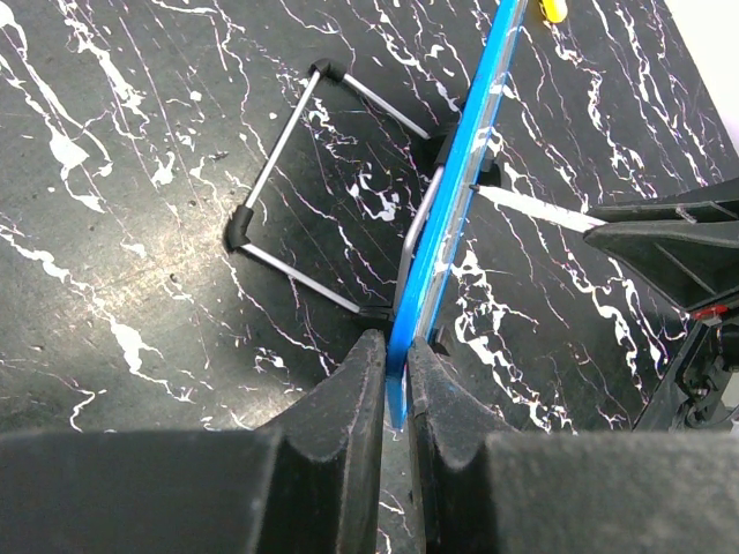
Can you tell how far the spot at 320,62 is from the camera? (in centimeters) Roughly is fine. Its depth is about 36 centimeters.
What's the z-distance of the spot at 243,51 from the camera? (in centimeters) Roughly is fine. Approximately 33 centimeters.
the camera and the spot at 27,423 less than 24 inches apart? Yes.
